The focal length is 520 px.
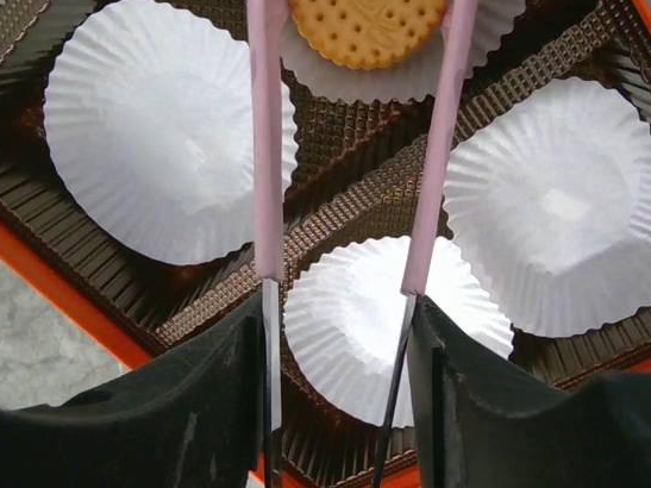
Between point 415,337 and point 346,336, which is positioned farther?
point 346,336

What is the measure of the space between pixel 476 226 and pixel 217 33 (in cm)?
11.4

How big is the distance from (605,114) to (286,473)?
0.623 ft

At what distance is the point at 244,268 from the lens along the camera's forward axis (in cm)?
18.3

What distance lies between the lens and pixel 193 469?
3.14 inches

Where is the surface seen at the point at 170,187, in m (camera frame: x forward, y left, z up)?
(0.213, 0.062, 0.023)

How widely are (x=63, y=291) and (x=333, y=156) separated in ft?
0.35

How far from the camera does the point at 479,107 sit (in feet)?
0.47

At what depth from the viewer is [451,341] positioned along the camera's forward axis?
102mm

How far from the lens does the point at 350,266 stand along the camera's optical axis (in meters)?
0.22

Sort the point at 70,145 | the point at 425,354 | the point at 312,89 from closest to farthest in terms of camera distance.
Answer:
the point at 425,354 < the point at 312,89 < the point at 70,145

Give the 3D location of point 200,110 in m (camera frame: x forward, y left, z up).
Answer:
(0.201, 0.048, 0.051)

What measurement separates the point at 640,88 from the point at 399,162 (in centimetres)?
7.2

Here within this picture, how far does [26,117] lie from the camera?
20.7cm

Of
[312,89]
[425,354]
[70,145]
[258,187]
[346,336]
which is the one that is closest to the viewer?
[425,354]

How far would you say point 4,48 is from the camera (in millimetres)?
160

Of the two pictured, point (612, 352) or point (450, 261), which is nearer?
point (612, 352)

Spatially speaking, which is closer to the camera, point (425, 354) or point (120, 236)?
point (425, 354)

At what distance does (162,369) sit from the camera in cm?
9.0

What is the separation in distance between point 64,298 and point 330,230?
9.9cm

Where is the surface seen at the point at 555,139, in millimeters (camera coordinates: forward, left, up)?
(181, -83, 38)

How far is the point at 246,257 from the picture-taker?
18.9 centimetres

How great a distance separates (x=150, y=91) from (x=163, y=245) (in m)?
0.06
